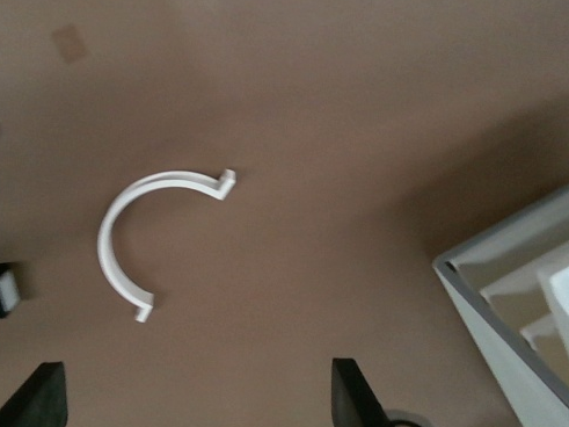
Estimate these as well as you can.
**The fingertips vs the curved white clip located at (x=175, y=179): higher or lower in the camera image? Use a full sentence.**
The fingertips are lower in the camera image.

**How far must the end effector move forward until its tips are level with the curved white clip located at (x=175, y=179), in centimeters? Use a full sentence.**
In the pointing direction, the distance still to close between the jaws and the curved white clip located at (x=175, y=179) is 29.5 cm.

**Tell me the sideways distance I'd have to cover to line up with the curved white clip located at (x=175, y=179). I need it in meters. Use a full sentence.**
Measured sideways from the fingers, the position of the curved white clip located at (x=175, y=179) is 0.045 m left.

